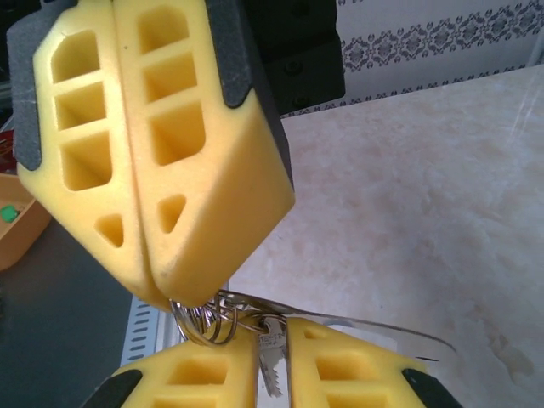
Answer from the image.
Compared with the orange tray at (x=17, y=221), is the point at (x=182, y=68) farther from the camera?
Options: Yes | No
No
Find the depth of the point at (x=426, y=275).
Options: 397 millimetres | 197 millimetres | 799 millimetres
397 millimetres
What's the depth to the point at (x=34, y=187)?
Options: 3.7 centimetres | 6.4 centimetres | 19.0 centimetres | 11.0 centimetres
6.4 centimetres
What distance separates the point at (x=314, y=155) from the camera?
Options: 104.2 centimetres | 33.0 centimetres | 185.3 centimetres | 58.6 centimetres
58.6 centimetres
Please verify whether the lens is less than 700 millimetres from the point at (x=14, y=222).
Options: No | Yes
Yes
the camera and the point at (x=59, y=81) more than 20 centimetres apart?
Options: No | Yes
No
